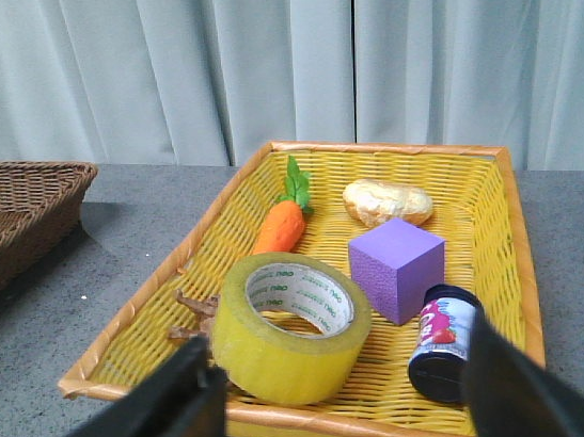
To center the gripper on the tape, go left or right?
left
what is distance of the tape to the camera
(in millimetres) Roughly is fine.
336 mm
